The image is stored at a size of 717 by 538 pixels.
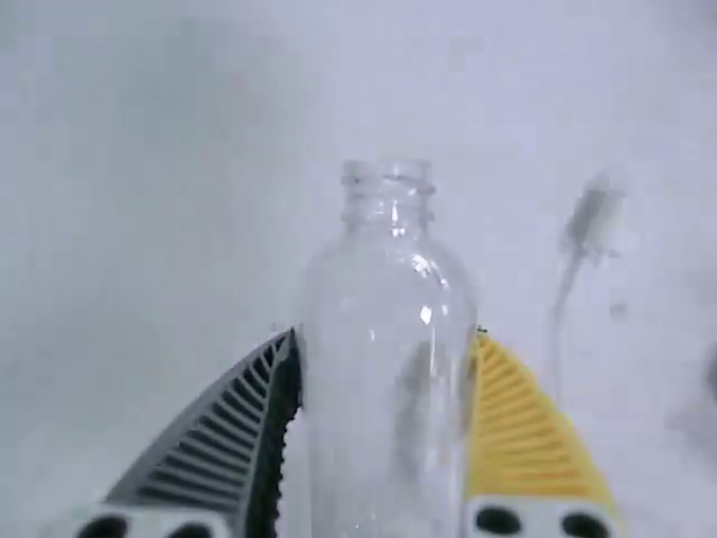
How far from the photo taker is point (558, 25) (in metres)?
0.34

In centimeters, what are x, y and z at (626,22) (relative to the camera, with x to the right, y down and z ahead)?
(18.0, -16.6, 34.2)

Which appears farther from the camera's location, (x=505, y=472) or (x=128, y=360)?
(x=128, y=360)

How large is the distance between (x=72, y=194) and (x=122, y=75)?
0.292ft

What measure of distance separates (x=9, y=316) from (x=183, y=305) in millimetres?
113

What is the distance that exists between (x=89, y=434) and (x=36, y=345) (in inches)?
2.63

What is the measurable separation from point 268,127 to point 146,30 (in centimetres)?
11.4

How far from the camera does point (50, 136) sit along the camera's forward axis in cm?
34.4

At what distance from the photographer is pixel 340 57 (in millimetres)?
347

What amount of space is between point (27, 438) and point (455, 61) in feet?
1.20

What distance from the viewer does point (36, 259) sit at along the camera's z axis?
33.1 cm

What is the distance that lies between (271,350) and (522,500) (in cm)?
6.9

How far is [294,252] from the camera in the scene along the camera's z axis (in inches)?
12.84

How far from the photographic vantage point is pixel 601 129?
1.085ft

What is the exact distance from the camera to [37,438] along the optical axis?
312mm

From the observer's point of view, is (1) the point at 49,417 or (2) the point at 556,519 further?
(1) the point at 49,417

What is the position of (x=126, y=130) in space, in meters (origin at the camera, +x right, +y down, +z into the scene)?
(-0.159, -0.094, 0.344)

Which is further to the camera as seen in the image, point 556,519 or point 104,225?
point 104,225

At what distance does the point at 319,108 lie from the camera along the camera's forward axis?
34.2 cm

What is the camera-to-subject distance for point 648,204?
0.32m

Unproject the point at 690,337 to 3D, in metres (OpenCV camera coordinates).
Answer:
(0.200, 0.042, 0.307)
